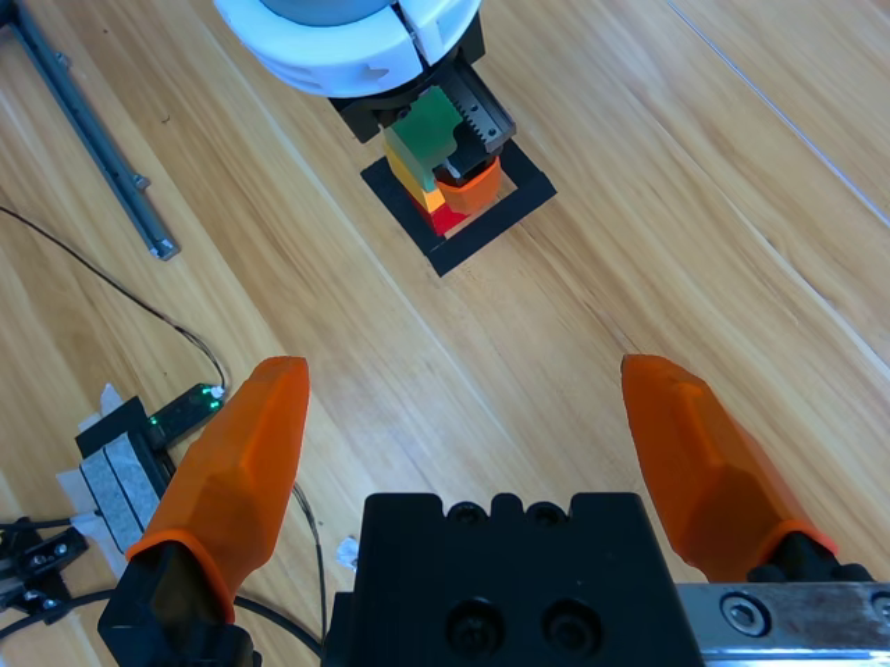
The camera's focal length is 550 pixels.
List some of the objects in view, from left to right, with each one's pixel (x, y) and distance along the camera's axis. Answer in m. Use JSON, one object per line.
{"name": "yellow block", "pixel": [433, 200], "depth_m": 0.334}
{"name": "red block", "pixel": [444, 218], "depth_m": 0.368}
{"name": "black square frame", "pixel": [533, 188], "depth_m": 0.386}

